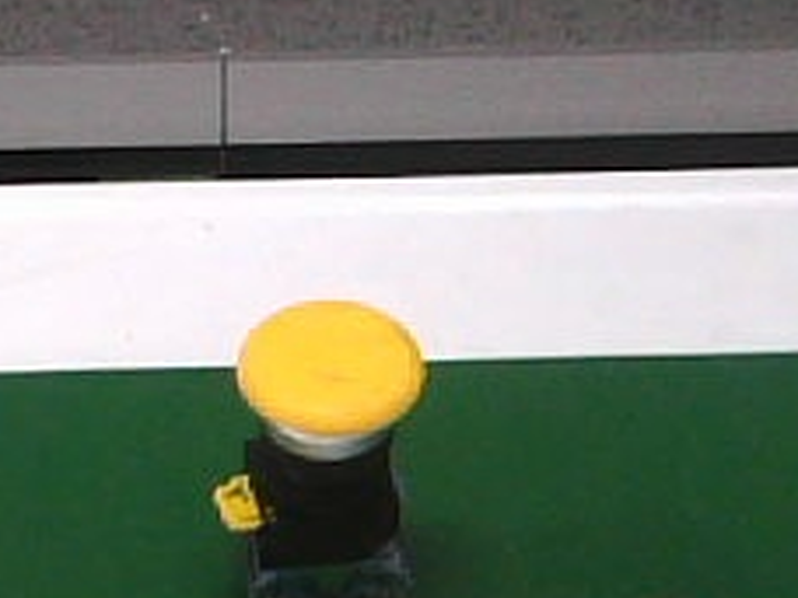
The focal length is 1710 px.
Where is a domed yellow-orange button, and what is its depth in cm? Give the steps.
Pixel: (327, 368)
Edge pixels: (239, 368), (425, 368)
Size in pixels = 425 - 239 = 186 px
Physical size: about 3.8 cm
Distance = focal length * physical size / size in pixels = 1710 * 3.8 / 186 = 34.9 cm
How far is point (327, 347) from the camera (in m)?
0.358
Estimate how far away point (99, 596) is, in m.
0.399
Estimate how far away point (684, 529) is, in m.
0.409
